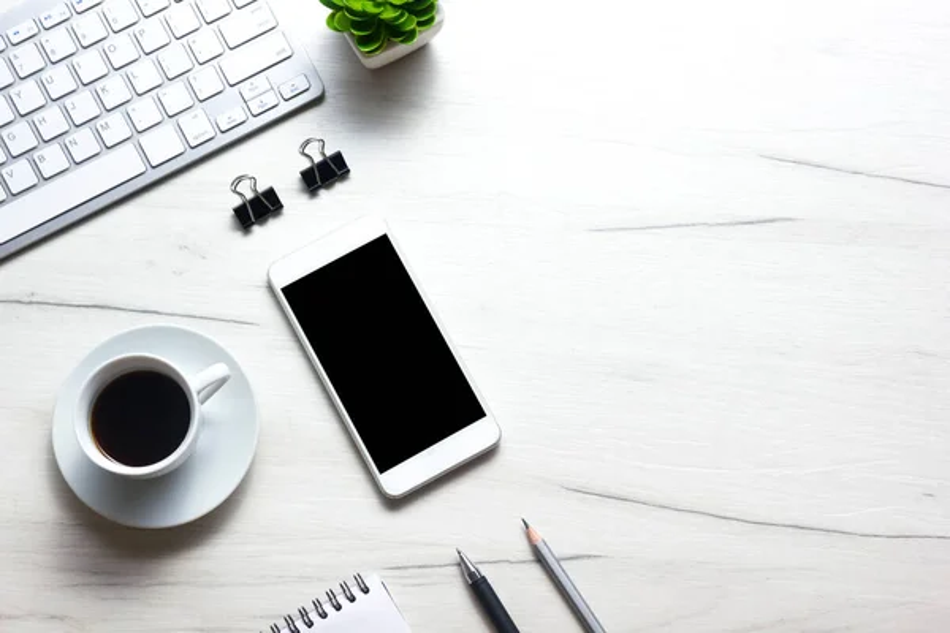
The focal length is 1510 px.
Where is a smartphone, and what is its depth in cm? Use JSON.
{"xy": [383, 356], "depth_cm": 79.3}
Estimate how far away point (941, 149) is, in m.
0.816
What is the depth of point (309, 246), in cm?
79.4
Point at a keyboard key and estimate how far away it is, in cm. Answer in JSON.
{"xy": [255, 57], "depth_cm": 79.3}
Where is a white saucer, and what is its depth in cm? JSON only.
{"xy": [190, 475], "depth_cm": 77.8}
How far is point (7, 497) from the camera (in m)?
0.786
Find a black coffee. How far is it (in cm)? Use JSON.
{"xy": [140, 418], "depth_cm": 75.7}
